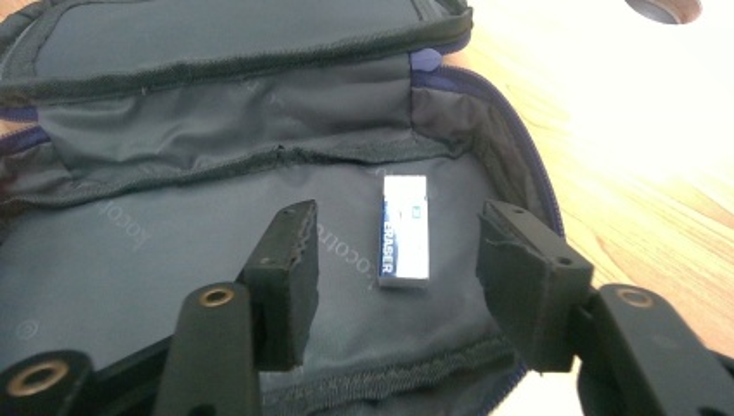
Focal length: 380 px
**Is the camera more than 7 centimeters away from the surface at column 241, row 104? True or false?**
true

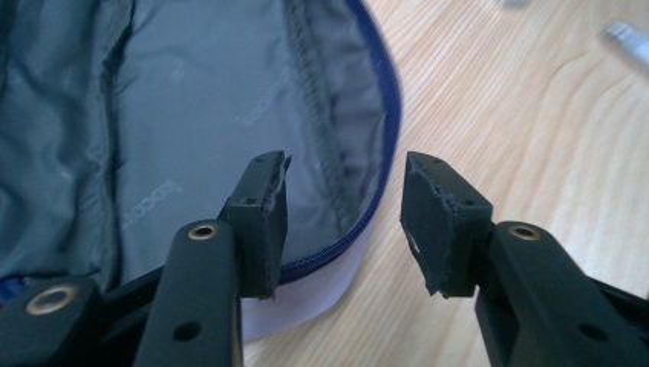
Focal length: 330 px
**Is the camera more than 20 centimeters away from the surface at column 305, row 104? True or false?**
false

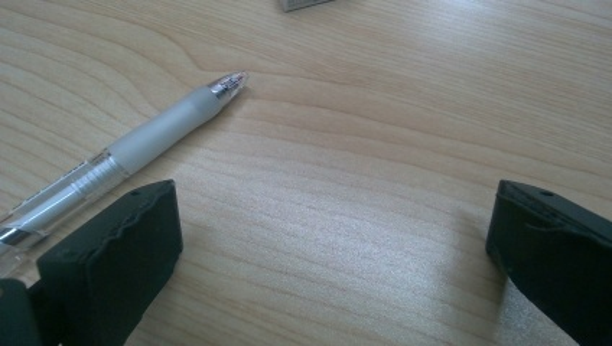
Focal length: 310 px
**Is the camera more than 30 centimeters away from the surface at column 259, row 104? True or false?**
false

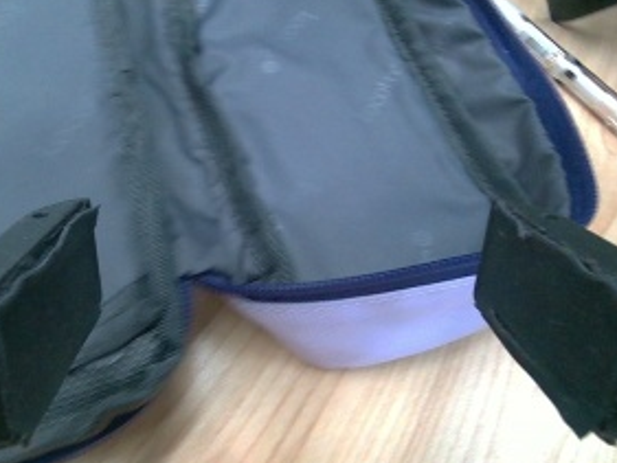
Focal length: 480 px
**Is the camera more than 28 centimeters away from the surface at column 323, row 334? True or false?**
false

